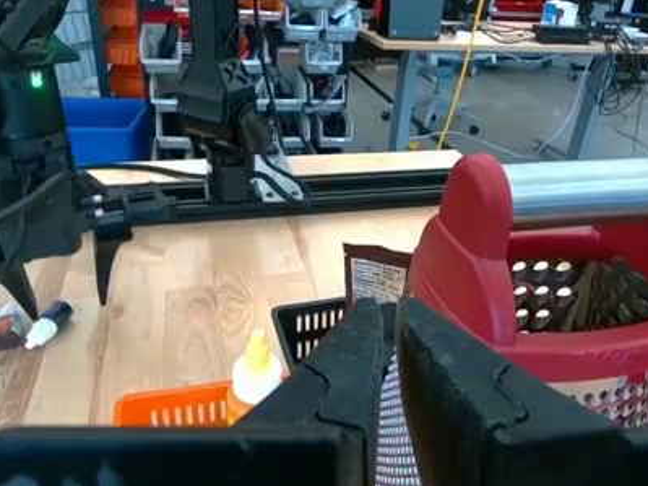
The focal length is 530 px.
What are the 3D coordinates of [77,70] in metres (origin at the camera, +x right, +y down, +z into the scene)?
(-1.120, -0.782, 2.375)

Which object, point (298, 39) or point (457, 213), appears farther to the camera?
point (298, 39)

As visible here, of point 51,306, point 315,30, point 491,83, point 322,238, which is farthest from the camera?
point 491,83

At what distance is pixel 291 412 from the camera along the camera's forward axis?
0.062 meters

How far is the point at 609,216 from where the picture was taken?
196mm

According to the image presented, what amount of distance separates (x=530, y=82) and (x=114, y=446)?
4984 mm

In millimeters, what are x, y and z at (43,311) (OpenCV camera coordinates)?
(-248, 60, 467)

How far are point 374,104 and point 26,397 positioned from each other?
11.180 feet

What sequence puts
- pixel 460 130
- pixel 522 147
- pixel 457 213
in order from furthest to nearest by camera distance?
pixel 460 130, pixel 522 147, pixel 457 213

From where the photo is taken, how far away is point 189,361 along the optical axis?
0.428 metres

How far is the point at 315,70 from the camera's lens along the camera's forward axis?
6.854ft

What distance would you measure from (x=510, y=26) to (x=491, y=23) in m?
0.096

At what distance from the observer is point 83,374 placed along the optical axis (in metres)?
0.408

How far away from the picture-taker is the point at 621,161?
202 millimetres

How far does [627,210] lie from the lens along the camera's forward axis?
0.195m

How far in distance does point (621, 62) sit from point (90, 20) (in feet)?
8.692

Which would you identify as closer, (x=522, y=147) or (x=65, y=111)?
(x=65, y=111)

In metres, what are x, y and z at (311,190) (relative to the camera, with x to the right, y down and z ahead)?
(-0.016, -0.066, 0.669)

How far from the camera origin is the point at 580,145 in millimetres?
2917

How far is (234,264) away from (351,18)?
1.742 metres

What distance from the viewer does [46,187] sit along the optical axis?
0.361 metres

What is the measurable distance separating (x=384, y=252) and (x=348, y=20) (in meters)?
1.902

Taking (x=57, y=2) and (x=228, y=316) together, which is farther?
(x=228, y=316)
